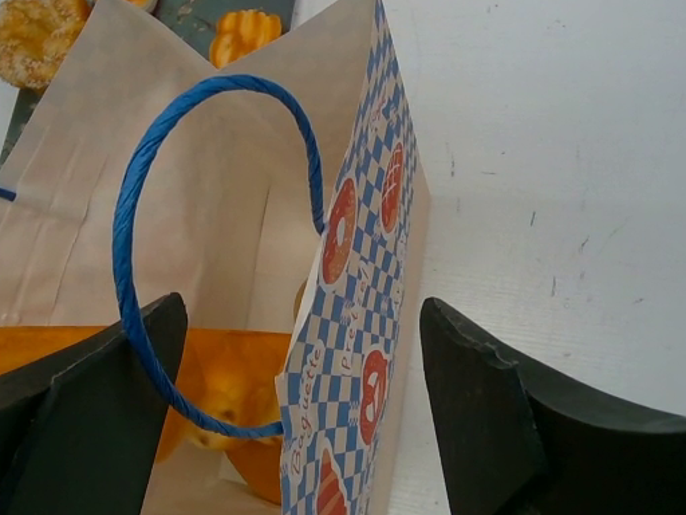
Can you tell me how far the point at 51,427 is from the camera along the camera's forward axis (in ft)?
0.252

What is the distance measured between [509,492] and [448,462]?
0.041 m

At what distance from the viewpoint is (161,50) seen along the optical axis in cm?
23.4

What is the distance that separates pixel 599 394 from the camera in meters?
0.083

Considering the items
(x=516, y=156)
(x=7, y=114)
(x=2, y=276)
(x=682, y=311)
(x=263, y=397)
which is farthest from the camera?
(x=7, y=114)

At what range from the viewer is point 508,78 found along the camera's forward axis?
18.89 inches

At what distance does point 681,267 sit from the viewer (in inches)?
16.50

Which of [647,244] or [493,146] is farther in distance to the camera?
[493,146]

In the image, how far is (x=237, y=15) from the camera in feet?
1.703

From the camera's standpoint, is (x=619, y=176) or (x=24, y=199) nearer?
(x=24, y=199)

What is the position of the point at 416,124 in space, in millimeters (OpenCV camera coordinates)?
(67, -124, 487)

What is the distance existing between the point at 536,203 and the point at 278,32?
0.975ft

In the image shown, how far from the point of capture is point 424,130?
48.4 centimetres

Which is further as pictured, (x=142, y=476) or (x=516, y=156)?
(x=516, y=156)

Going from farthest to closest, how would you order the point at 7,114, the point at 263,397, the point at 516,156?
the point at 7,114 → the point at 516,156 → the point at 263,397

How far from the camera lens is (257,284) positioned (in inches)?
18.86

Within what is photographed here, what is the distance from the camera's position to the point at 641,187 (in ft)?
1.436

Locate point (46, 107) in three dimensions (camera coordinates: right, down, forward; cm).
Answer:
(-13.2, -6.7, 22.6)

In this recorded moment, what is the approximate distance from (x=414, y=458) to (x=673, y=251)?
263mm

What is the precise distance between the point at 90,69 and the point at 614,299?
15.74 inches

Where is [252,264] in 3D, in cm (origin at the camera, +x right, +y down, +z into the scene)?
(-8.2, 0.7, 47.3)

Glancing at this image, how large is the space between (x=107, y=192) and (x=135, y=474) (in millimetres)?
184

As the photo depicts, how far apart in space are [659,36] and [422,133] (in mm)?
220
